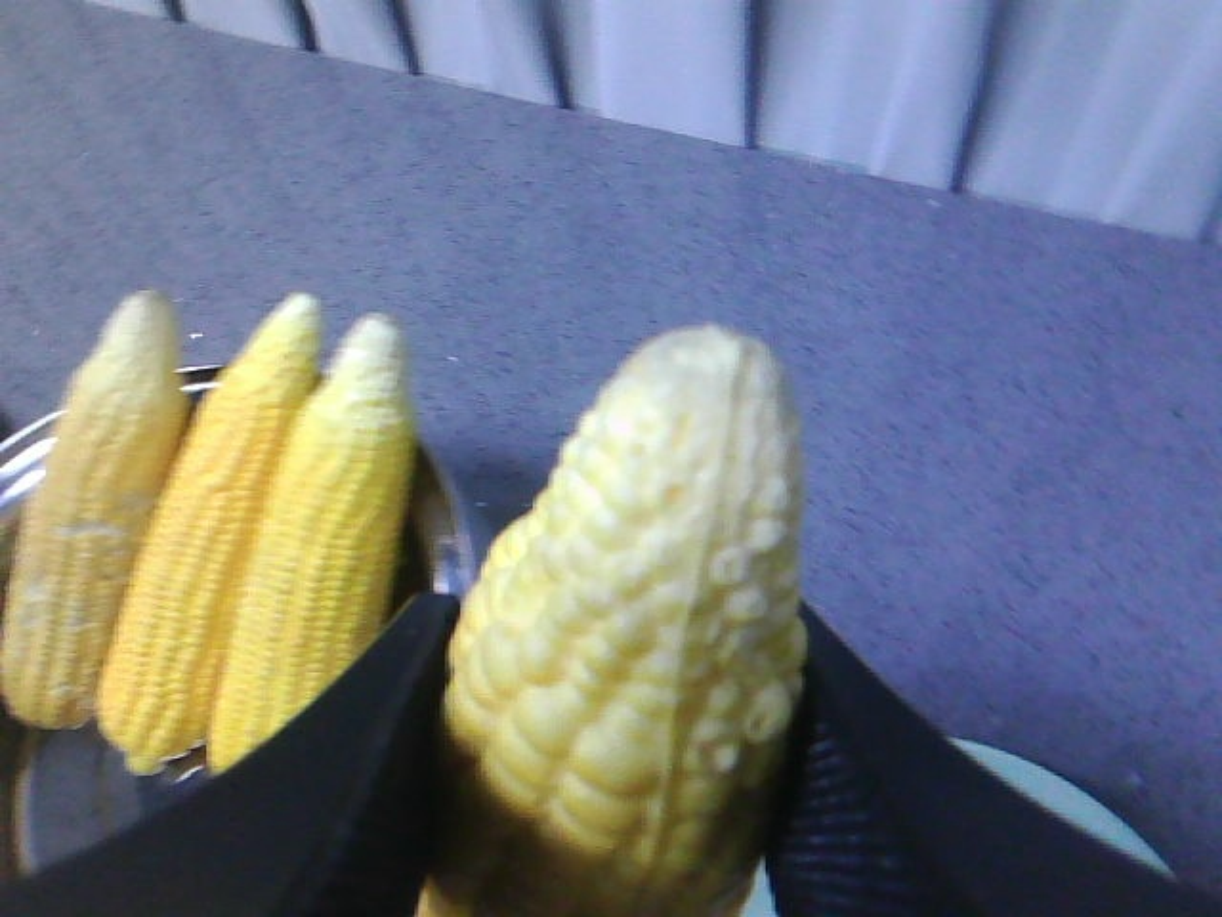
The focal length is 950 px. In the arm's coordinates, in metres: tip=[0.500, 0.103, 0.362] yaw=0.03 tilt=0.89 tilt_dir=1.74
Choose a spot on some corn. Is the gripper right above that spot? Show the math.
Corn: pixel (631, 640)
Going straight down, the gripper lands at: (611, 668)
Gap right in the picture ≈ 0.007 m
Gap up in the picture ≈ -0.007 m (measured in the arm's xy plane; from this camera angle, the point appears above the landing spot)
Picture right, in the arm's axes = (cos(yaw), sin(yaw)) = (cos(0.03), sin(0.03)) = (1.000, 0.030)
Picture up, in the arm's axes = (-sin(yaw), cos(yaw)) = (-0.030, 1.000)
Move = gap right * picture right + gap up * picture up = 0.007 * (1.000, 0.030) + (-0.007) * (-0.030, 1.000) = (0.007, -0.007) m
Target = tip + move = (0.500, 0.103) + (0.007, -0.007) = (0.507, 0.096) m
Length of the move = sqrt(0.007^2 + (-0.007)^2) = 0.010 m
Lined up (within 0.02 m)? 0.010 < 0.02, so yes
